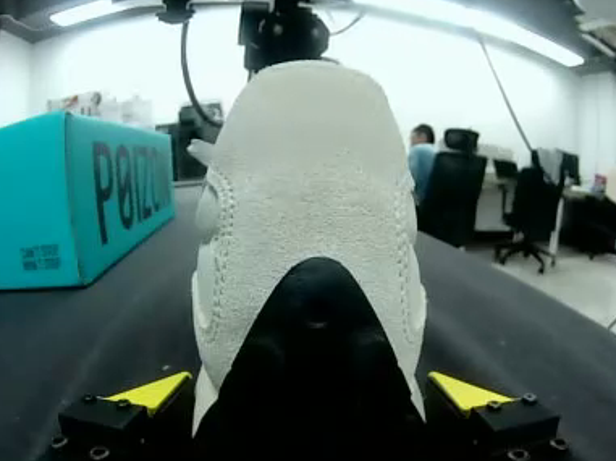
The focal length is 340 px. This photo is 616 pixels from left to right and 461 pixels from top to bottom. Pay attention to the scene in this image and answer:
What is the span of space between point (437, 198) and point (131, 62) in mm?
2987

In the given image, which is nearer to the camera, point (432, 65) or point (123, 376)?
point (123, 376)

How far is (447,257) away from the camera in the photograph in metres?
0.34

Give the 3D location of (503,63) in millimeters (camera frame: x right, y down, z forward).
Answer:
(2301, -2040, 3241)

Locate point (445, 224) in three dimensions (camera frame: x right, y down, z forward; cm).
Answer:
(92.0, -5.4, 216.6)

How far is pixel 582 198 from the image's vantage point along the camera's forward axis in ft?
10.10

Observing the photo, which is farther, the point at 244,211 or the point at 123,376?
the point at 123,376

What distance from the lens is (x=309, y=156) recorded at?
0.08m

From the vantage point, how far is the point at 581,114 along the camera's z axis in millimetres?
3462

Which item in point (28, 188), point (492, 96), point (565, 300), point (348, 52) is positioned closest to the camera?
point (28, 188)

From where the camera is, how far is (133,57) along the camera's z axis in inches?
106.78

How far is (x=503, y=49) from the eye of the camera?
3201mm

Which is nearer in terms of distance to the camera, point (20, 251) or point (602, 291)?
point (20, 251)

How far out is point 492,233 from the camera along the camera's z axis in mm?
3516

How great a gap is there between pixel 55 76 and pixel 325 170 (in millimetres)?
4029

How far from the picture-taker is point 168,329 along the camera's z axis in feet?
0.64

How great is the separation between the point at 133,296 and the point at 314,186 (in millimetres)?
223

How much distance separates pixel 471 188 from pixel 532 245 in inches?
55.24

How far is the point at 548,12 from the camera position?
2.62 m

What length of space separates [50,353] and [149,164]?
0.37m

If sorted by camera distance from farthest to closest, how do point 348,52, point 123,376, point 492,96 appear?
point 492,96 → point 348,52 → point 123,376

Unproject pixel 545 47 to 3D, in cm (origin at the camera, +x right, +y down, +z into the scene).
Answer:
(283.3, -229.2, 294.9)

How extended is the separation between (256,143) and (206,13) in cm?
349.7
